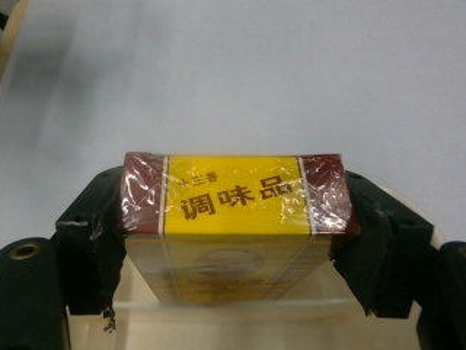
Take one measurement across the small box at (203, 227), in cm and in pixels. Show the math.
Real size ~ 5.1 cm
Endpoints: (119, 227), (358, 229)
Apparent size = sqrt((358 - 119)**2 + (229 - 227)**2) = 239 px
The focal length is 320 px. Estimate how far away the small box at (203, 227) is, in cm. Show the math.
Distance from the camera = focal length * real size / apparent size = 320 * 5.1 / 239 = 6.8 cm
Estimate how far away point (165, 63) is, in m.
0.276
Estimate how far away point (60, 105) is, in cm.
25.7
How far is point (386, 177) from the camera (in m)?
0.223
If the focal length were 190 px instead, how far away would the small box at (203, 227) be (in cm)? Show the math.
Distance from the camera = focal length * real size / apparent size = 190 * 5.1 / 239 = 4.1 cm
